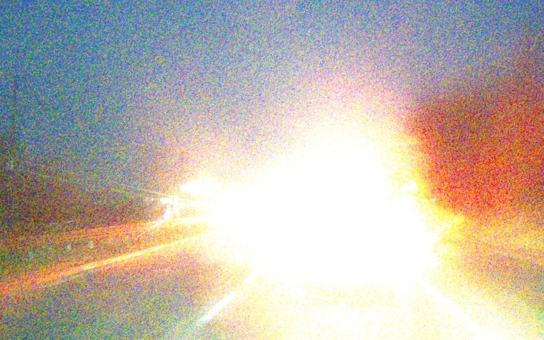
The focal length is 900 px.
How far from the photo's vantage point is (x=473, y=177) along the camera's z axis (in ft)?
185

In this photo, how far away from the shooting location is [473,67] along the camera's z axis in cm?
5673

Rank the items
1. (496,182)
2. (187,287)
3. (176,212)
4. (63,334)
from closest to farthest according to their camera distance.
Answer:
1. (63,334)
2. (187,287)
3. (176,212)
4. (496,182)

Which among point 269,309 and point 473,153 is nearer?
point 269,309

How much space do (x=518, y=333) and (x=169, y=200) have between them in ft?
83.3

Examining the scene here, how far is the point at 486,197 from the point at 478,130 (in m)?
6.88

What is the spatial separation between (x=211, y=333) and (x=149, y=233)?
20.8 m

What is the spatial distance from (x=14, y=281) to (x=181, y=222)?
61.1 ft

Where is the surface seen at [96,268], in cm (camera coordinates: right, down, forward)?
(-378, 204, 2002)

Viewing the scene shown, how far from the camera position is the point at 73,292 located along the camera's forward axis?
1528cm

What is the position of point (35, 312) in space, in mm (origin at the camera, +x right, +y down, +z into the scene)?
(-3003, 1751, 11918)

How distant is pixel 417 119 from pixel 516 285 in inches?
2233

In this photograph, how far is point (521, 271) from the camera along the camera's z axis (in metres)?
19.4

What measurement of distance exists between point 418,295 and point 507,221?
28.1m

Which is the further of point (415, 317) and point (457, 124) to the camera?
point (457, 124)

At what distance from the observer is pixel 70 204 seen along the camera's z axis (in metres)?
62.0

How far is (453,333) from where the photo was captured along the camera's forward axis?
10.1 meters

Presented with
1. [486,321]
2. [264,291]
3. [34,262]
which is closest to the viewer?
[486,321]

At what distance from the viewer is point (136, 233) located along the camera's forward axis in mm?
30382

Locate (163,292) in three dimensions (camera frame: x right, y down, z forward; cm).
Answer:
(-172, 188, 1463)

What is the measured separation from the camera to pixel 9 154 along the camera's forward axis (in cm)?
6578

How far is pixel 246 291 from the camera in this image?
1476 cm

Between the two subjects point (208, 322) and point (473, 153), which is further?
point (473, 153)
